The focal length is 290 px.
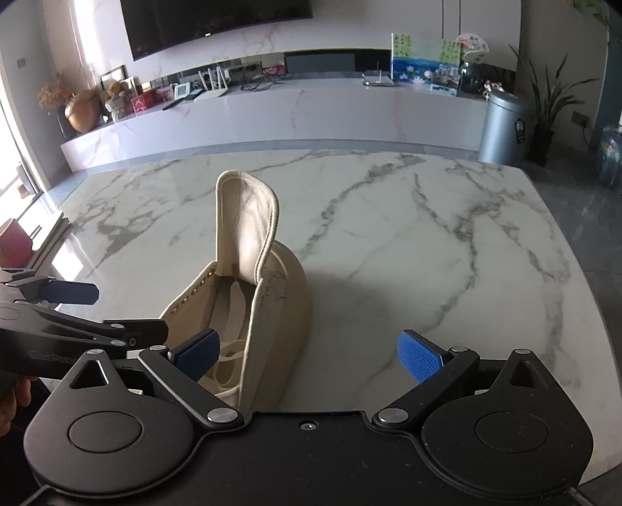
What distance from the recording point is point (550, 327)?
0.243 meters

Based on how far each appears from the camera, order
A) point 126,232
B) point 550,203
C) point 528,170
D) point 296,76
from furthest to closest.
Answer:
point 296,76, point 528,170, point 550,203, point 126,232

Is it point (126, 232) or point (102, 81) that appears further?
point (102, 81)

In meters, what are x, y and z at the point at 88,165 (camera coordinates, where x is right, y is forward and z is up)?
(-1.838, 1.820, 0.806)

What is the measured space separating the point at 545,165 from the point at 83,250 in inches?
80.03

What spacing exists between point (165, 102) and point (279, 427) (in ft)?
6.913

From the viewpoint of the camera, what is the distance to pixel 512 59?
3.316 ft

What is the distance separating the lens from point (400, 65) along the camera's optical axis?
1238mm

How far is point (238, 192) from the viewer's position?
23.0 centimetres

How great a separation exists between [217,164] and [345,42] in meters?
1.244

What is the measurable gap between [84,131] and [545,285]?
8.830 ft

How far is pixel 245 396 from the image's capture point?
176mm

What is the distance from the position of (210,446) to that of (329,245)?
1.066 ft

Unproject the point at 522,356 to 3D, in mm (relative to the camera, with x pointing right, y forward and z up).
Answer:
(70, 73, -31)

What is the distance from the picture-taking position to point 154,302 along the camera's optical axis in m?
0.325

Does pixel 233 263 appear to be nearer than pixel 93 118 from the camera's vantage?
Yes

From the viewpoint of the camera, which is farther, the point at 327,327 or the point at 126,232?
the point at 126,232

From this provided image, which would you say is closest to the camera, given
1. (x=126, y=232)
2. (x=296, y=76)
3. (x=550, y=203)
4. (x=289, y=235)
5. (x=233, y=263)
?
(x=233, y=263)

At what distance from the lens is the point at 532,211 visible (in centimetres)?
37.9

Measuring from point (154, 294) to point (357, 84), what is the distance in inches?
55.85

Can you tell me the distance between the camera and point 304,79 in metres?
1.426

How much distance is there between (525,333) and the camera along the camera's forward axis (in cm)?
24.6

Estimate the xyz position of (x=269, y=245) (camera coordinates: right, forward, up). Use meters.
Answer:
(-0.028, 0.209, 0.012)
